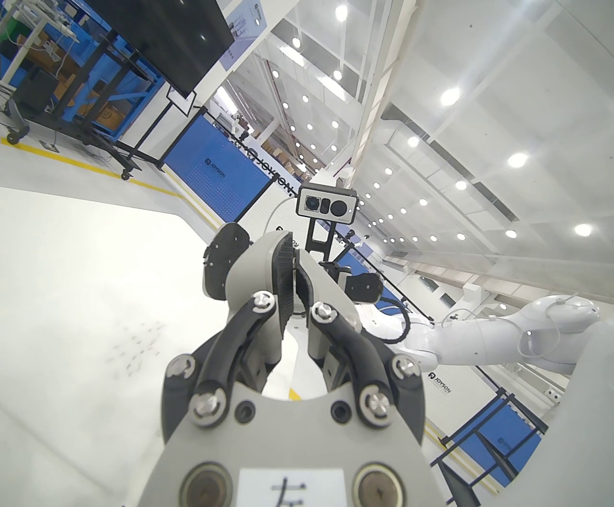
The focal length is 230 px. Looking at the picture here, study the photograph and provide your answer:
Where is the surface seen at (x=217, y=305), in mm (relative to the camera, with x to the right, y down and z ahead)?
(-197, 127, 555)

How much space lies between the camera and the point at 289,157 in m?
6.597

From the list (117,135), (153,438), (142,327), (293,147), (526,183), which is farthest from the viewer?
(293,147)

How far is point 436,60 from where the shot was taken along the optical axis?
2.585 meters

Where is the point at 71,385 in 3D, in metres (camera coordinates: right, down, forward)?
(-0.237, 0.138, 0.219)

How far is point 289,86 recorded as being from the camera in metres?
5.346

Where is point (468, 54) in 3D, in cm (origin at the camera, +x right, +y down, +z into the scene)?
(184.6, -215.9, 225.2)

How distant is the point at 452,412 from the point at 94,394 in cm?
453.7

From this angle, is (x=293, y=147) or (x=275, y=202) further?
(x=293, y=147)

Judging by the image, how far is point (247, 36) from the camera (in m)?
2.704

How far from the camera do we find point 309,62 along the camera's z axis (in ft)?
14.013

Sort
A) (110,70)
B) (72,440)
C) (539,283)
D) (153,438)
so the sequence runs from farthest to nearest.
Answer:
1. (539,283)
2. (110,70)
3. (153,438)
4. (72,440)

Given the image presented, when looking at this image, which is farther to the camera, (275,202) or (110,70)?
(275,202)

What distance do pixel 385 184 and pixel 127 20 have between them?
5.516 metres

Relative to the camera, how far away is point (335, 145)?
6.099 m

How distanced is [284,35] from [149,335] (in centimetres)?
571.4

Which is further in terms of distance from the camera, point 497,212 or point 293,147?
point 293,147

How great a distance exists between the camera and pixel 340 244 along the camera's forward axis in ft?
10.194

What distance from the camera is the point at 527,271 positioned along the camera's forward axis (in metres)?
4.172

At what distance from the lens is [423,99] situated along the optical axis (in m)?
3.148

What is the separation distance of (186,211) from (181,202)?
20.3 cm

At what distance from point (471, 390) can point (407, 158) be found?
4098mm

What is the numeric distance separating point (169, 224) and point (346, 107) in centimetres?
478.2
